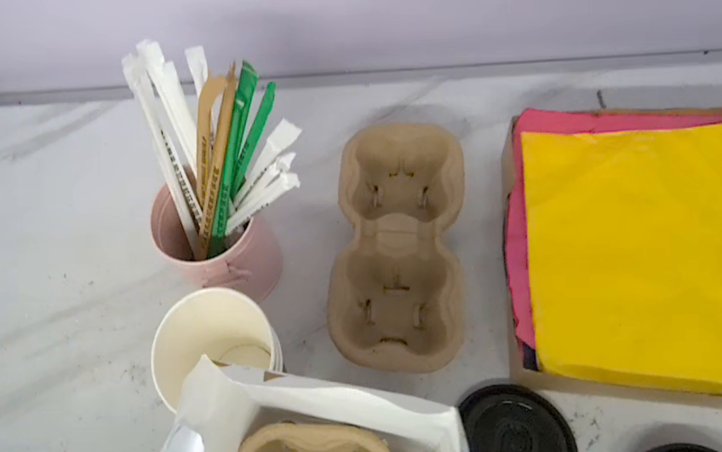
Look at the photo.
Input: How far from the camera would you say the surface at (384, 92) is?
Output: 63.1 centimeters.
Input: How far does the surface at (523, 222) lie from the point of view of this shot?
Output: 51.4 centimeters.
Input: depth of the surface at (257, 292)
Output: 52.2 centimeters.
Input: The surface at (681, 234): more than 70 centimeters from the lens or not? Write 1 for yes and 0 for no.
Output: 0
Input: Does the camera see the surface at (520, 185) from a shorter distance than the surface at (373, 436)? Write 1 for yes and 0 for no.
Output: 0
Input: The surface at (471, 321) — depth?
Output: 52.9 centimeters.
